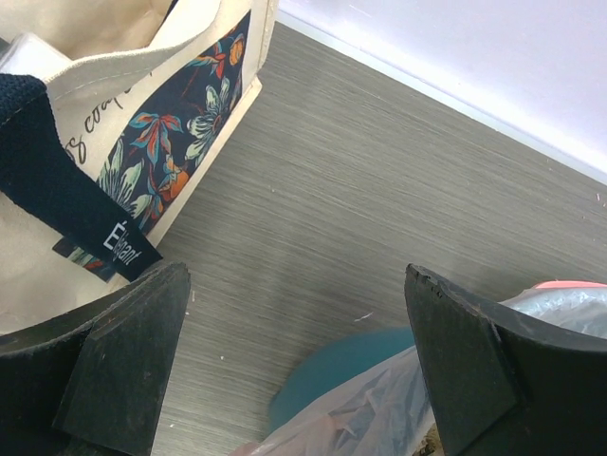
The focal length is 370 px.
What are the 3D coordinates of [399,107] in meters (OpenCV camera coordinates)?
(0.131, -0.167, 0.509)

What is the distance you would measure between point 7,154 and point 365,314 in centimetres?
35.5

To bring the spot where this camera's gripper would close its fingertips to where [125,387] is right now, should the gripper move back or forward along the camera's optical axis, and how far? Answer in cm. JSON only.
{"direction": "back", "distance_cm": 5.3}

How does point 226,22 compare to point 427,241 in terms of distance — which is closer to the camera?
point 226,22

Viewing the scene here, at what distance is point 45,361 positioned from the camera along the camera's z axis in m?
0.066

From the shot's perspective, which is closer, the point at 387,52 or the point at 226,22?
the point at 226,22

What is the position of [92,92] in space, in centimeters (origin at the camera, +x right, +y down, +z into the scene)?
(-10.2, -6.6, 17.7)

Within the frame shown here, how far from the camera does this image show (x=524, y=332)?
0.265 ft

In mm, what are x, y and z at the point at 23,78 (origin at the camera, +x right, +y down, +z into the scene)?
(-99, -53, 130)

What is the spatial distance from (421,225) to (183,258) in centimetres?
28.7

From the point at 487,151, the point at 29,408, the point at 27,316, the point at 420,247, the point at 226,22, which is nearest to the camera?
the point at 29,408

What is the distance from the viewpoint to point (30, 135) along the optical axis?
14.5cm

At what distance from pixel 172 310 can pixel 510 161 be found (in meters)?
0.552

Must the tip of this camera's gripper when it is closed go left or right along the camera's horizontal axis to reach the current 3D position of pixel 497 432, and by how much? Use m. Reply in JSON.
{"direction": "right", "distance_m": 0.046}

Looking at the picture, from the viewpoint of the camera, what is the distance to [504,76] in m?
0.508

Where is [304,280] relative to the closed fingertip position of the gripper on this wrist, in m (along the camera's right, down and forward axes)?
(0.004, 0.037, 0.259)

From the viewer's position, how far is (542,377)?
0.219 ft

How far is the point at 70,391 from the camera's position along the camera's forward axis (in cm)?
7.3

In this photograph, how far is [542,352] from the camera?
0.067 m

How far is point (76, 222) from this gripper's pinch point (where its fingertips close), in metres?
0.140

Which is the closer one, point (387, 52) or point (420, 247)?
point (420, 247)

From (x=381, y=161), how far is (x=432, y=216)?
96mm

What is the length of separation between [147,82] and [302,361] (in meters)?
0.291

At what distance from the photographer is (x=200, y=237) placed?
389 millimetres

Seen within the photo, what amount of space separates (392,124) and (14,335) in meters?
0.484

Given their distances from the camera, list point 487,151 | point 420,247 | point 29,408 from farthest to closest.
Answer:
point 487,151 > point 420,247 > point 29,408

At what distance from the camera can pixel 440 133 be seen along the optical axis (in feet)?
1.697
